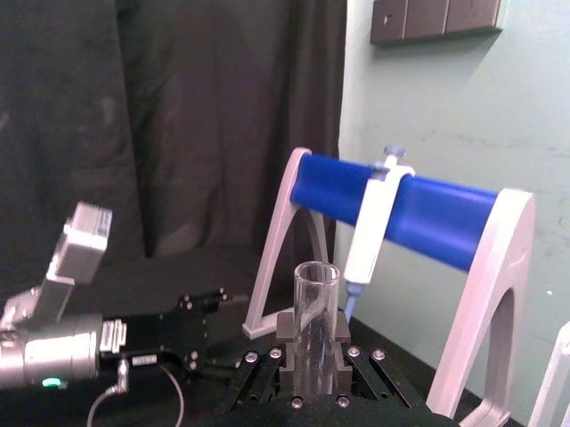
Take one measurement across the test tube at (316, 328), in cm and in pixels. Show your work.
Real size: about 1.6 cm
Opposite edges: (295, 328), (335, 329)
Size in the image = sqrt((335 - 295)^2 + (329 - 328)^2) = 40 px
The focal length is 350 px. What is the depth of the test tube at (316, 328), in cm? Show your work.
Distance = focal length * real size / size in the image = 350 * 1.6 / 40 = 14.0 cm
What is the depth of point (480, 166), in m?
0.669
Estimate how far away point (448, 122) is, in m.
0.702
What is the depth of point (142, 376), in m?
0.434
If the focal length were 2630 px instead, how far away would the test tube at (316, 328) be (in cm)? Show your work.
Distance = focal length * real size / size in the image = 2630 * 1.6 / 40 = 105.2 cm
